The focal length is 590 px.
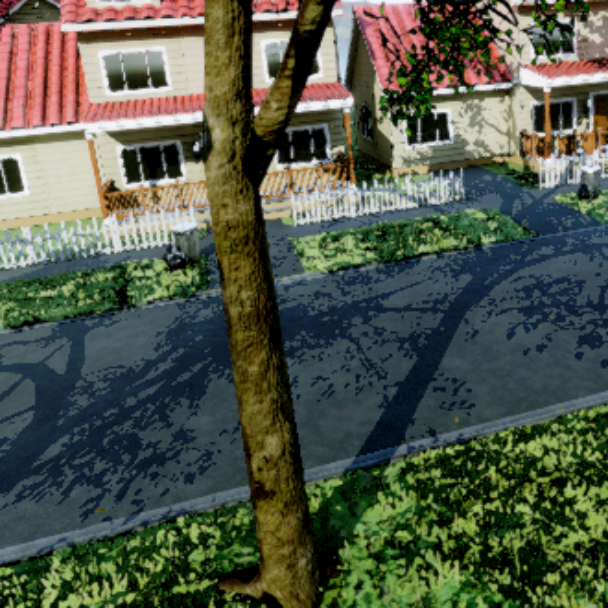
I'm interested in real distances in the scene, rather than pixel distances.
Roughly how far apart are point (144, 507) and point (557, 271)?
30.6ft

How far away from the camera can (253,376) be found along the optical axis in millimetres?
5047

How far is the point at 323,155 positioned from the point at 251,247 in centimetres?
1689

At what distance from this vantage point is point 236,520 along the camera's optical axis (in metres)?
7.32

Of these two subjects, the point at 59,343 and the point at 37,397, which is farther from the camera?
the point at 59,343

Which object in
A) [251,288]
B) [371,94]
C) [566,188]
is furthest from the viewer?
[371,94]

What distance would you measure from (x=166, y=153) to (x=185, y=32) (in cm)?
400

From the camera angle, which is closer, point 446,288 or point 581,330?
point 581,330

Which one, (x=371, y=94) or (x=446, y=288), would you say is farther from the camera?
(x=371, y=94)

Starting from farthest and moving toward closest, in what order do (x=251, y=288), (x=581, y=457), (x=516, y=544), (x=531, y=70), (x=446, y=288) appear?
(x=531, y=70)
(x=446, y=288)
(x=581, y=457)
(x=516, y=544)
(x=251, y=288)

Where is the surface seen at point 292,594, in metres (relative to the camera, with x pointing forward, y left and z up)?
(5.97, 0.05, -2.57)

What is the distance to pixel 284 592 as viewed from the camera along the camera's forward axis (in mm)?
5993

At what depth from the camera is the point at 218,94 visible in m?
4.08

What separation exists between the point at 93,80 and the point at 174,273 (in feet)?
26.1

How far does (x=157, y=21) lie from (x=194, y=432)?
13.9m

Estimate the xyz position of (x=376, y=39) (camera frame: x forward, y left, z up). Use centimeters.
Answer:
(2150, -282, 1036)

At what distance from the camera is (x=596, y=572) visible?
228 inches

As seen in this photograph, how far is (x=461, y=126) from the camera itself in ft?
71.7

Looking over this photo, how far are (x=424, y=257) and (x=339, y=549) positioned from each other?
9.17 metres

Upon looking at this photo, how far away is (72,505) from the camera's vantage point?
26.7 feet

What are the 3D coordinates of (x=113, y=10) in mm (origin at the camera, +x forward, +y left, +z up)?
(17809, 5805, 9089)

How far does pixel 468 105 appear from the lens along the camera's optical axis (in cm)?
2159

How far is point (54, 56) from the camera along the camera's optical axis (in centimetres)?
2051
